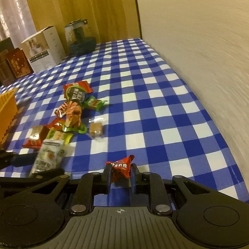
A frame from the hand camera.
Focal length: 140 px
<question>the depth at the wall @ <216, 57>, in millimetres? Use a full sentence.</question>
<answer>Seen from the camera, the wall @ <216, 57> lies at a depth of 163 millimetres.</answer>
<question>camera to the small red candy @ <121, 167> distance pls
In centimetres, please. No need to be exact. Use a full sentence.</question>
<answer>From the viewpoint of this photo, the small red candy @ <121, 167> is 13 centimetres away.</answer>
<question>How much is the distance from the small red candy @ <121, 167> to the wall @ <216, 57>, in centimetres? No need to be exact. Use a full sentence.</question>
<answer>The actual distance between the small red candy @ <121, 167> and the wall @ <216, 57> is close to 20 centimetres.</answer>
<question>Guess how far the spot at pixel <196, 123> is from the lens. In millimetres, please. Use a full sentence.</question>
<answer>Measured from the camera, the spot at pixel <196, 123> is 216 millimetres away.</answer>
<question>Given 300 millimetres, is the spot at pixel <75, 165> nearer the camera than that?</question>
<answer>yes</answer>
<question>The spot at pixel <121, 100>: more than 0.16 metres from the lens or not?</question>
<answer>yes</answer>
